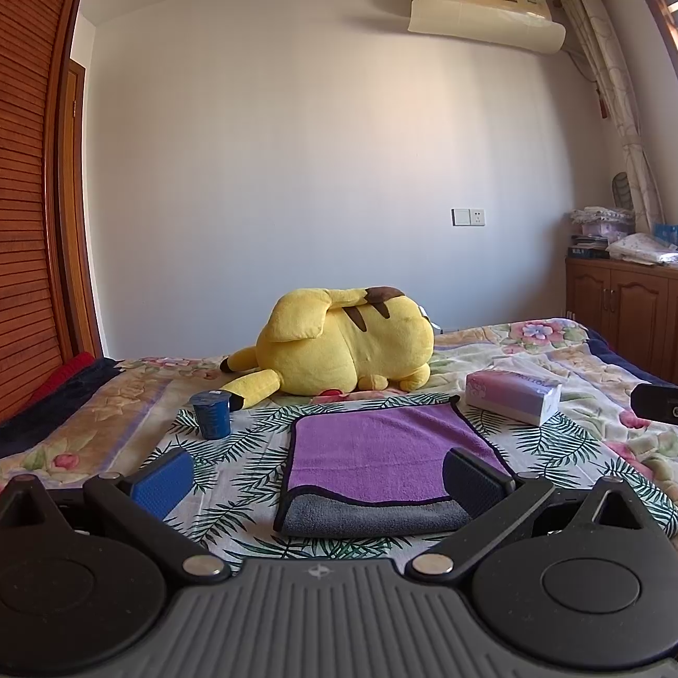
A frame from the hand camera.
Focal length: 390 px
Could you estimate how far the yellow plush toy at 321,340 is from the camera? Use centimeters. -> Somewhere near 79.4 cm.
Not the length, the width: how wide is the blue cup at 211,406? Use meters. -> I'd put it at 0.055 m.
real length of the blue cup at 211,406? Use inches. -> 3.1 in.
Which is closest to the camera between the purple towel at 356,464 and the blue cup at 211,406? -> It's the purple towel.
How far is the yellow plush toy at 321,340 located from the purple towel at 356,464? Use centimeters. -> Straight line: 34.9 cm.
